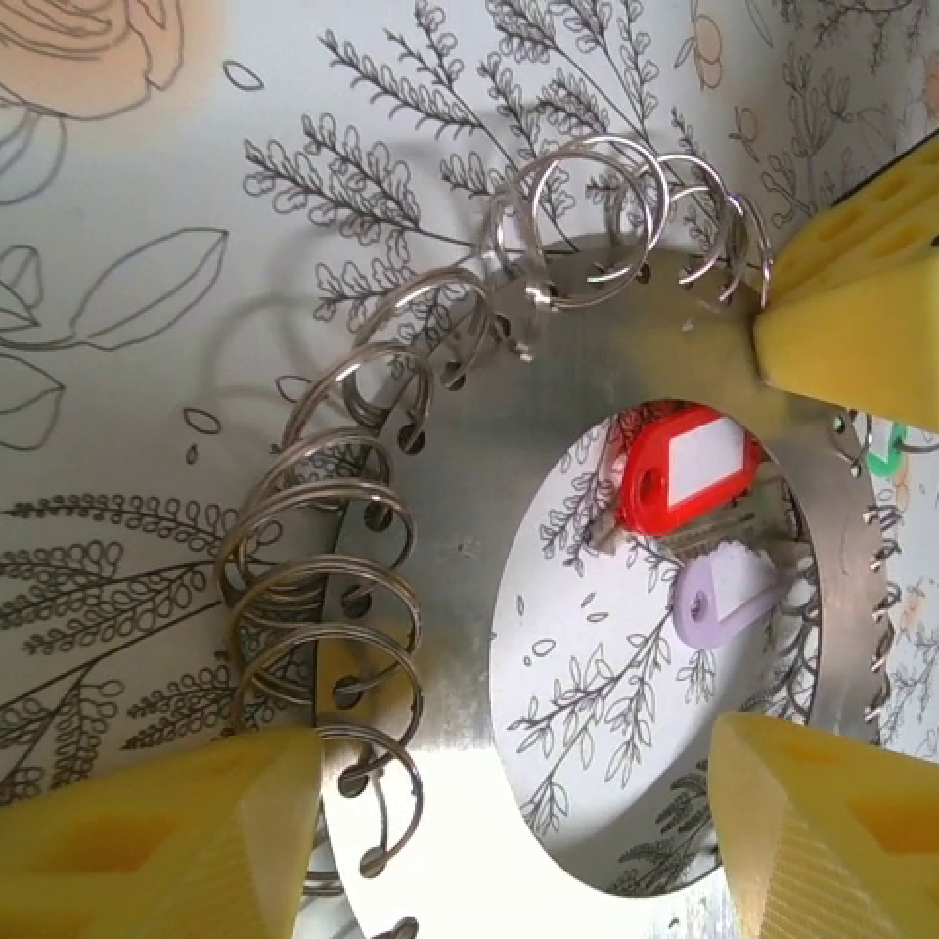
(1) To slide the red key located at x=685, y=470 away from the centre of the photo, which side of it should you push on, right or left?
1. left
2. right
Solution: 1
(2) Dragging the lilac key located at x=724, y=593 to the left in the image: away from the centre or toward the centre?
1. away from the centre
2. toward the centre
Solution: 2
